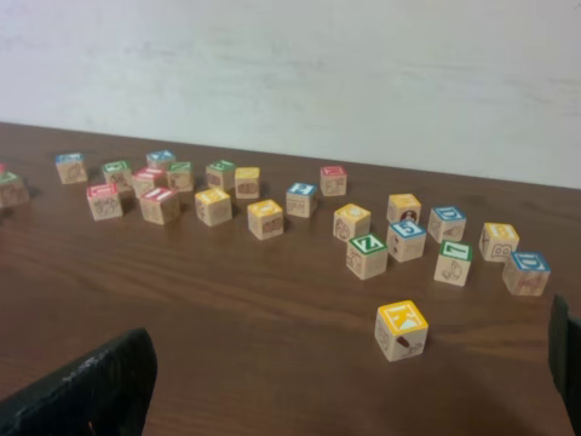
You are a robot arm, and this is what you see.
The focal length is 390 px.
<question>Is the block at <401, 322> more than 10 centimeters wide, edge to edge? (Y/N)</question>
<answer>N</answer>
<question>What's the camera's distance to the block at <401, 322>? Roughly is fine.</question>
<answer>It's about 30 centimeters away.</answer>
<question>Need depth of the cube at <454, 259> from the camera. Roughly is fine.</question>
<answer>Close to 37 centimeters.</answer>
